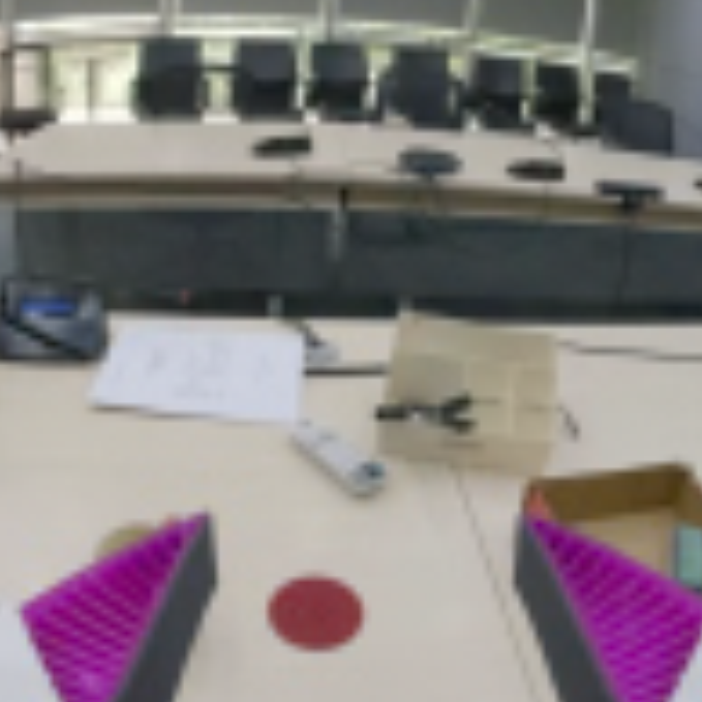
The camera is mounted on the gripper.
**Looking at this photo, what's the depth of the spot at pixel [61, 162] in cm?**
189.7

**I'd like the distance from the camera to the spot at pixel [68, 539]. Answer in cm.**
61.0

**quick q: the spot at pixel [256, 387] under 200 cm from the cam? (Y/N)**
Y

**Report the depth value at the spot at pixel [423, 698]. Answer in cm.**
49.2

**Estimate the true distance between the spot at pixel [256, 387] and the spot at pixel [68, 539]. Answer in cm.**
35.4

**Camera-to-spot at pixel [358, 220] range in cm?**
218.3

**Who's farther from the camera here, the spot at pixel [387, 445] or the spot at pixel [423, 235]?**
spot at pixel [423, 235]

